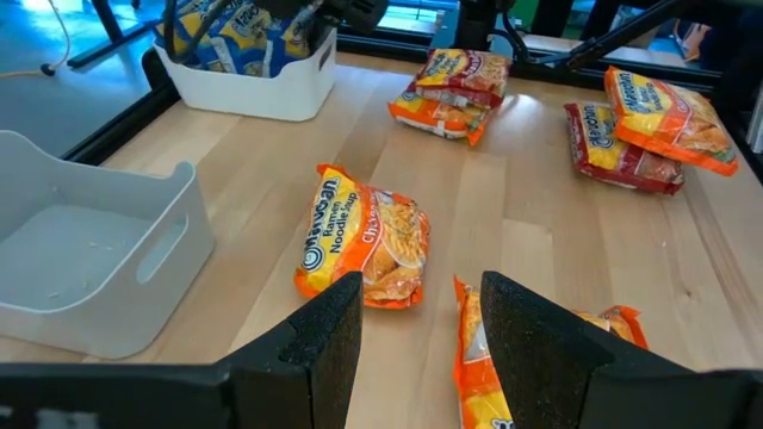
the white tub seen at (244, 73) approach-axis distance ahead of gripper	380 mm
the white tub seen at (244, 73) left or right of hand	left
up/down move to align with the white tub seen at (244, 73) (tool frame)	up by 61 mm
